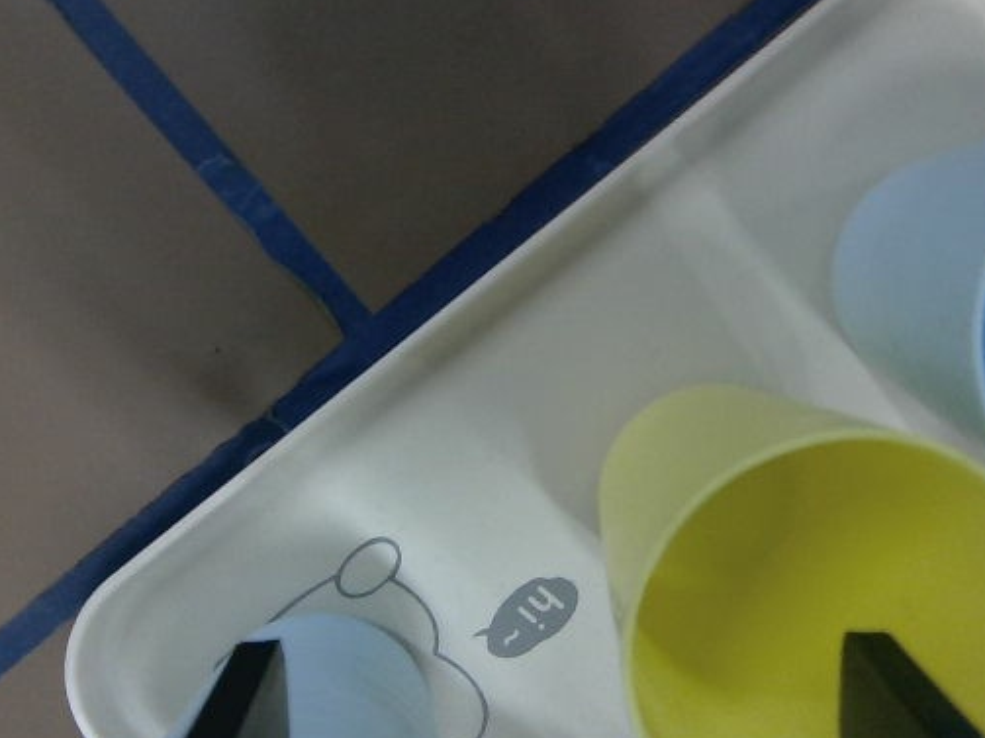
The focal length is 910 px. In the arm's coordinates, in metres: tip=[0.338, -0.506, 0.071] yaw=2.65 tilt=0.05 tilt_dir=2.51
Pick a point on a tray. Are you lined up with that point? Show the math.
Tray: at (427, 507)
Where the gripper would land: (523, 521)
Offset right in the picture ≈ -0.024 m
Offset up in the picture ≈ 0.005 m
Picture right, in the arm's axes = (cos(yaw), sin(yaw)) = (cos(2.65), sin(2.65)) = (-0.882, 0.472)
Picture up, in the arm's axes = (-sin(yaw), cos(yaw)) = (-0.472, -0.882)
Move = offset right * picture right + offset up * picture up = -0.024 * (-0.882, 0.472) + 0.005 * (-0.472, -0.882) = (0.019, -0.016) m
Goal = tip + move = (0.338, -0.506) + (0.019, -0.016) = (0.357, -0.522) m
Length of the move = sqrt(0.019^2 + (-0.016)^2) = 0.025 m
Lined up (within 0.02 m)? 0.025 >= 0.02, so no
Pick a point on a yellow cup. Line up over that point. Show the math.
Yellow cup: at (770, 523)
Where the gripper would land: (523, 521)
Offset right in the picture ≈ 0.061 m
Offset up in the picture ≈ 0.001 m
Picture right, in the arm's axes = (cos(yaw), sin(yaw)) = (cos(2.65), sin(2.65)) = (-0.882, 0.472)
Picture up, in the arm's axes = (-sin(yaw), cos(yaw)) = (-0.472, -0.882)
Move = offset right * picture right + offset up * picture up = 0.061 * (-0.882, 0.472) + 0.001 * (-0.472, -0.882) = (-0.054, 0.028) m
Goal = tip + move = (0.338, -0.506) + (-0.054, 0.028) = (0.284, -0.478) m
Length of the move = sqrt((-0.054)^2 + 0.028^2) = 0.061 m
Lined up before moving (within 0.02 m)? 0.061 >= 0.02, so no
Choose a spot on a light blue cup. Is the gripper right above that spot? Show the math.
Light blue cup: at (972, 259)
Where the gripper would land: (523, 521)
Offset right in the picture ≈ 0.067 m
Offset up in the picture ≈ 0.069 m
Picture right, in the arm's axes = (cos(yaw), sin(yaw)) = (cos(2.65), sin(2.65)) = (-0.882, 0.472)
Picture up, in the arm's axes = (-sin(yaw), cos(yaw)) = (-0.472, -0.882)
Move = offset right * picture right + offset up * picture up = 0.067 * (-0.882, 0.472) + 0.069 * (-0.472, -0.882) = (-0.092, -0.029) m
Goal = tip + move = (0.338, -0.506) + (-0.092, -0.029) = (0.246, -0.535) m
Length of the move = sqrt((-0.092)^2 + (-0.029)^2) = 0.096 m
Lined up (within 0.02 m)? 0.096 >= 0.02, so no
